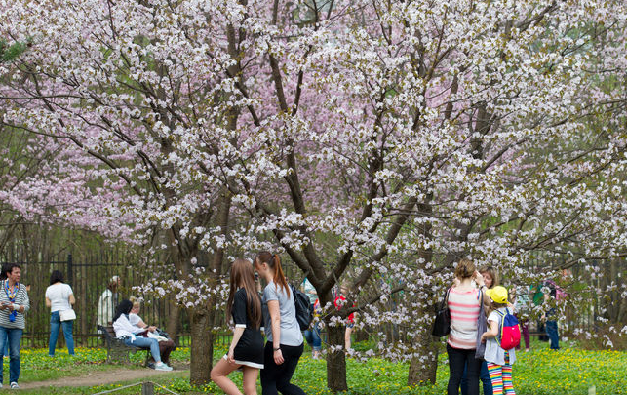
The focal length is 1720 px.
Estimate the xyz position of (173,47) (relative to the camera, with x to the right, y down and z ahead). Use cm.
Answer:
(-153, -164, 1874)

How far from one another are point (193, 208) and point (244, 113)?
6.13m

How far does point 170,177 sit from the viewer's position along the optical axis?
2064 centimetres

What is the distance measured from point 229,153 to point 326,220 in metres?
1.38

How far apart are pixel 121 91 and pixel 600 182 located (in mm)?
15645

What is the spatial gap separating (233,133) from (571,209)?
4.62m

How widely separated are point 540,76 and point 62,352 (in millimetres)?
19619

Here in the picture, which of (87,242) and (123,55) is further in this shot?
(87,242)

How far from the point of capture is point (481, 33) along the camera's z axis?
1948 cm

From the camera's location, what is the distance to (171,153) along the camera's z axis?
18427 mm

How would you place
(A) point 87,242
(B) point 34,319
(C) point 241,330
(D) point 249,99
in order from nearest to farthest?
(C) point 241,330, (D) point 249,99, (B) point 34,319, (A) point 87,242

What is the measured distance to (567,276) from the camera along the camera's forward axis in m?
20.0

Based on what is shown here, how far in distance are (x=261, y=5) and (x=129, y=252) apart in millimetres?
20916

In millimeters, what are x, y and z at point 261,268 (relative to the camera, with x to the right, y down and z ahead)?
(-463, 637, 15400)

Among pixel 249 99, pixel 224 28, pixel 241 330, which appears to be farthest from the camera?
pixel 224 28

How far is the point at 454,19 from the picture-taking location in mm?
18547

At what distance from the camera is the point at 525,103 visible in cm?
1950

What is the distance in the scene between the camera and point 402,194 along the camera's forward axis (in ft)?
59.5

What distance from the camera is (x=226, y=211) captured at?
22.5 m

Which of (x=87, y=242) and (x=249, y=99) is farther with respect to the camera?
(x=87, y=242)

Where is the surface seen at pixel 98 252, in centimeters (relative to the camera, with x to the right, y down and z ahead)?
(-606, 154, 4855)

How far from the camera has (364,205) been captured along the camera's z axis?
19.5 m

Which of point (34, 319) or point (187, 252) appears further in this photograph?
point (34, 319)
